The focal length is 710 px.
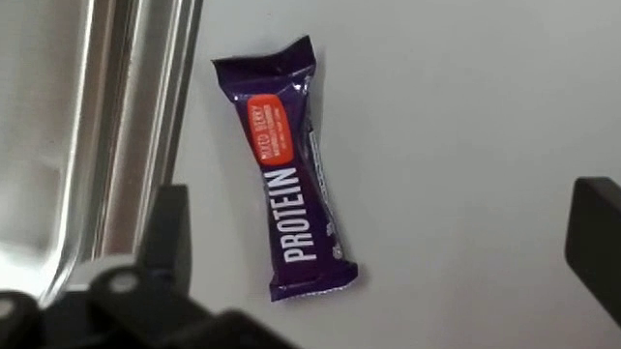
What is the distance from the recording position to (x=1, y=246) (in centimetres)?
49.4

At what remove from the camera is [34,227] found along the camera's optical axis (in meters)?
0.491

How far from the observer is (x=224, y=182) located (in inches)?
15.24

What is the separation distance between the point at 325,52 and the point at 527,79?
0.107m

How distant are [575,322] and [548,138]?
118mm

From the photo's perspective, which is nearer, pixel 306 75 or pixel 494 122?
pixel 306 75

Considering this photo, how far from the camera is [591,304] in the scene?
433 mm

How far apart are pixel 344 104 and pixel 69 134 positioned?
0.667 ft

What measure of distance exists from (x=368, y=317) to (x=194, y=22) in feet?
0.654

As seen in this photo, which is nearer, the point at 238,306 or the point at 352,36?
the point at 352,36

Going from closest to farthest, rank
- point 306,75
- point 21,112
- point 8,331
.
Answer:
point 8,331 → point 306,75 → point 21,112

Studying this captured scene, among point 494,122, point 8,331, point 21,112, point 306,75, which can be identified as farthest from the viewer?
point 21,112

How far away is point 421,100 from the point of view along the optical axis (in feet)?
1.238

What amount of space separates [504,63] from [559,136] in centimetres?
5.3

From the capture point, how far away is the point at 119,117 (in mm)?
370

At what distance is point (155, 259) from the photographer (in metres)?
0.122

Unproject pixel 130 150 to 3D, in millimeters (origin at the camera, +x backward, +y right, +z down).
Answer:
(-374, -98, -13)

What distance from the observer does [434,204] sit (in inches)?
15.79

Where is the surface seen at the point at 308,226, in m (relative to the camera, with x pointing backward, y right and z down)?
(-0.372, -0.002, 0.027)

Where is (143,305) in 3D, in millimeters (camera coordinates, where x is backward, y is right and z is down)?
(-107, -25, 20)

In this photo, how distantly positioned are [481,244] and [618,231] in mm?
270

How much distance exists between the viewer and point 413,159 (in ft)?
1.279

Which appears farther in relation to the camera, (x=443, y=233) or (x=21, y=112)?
(x=21, y=112)
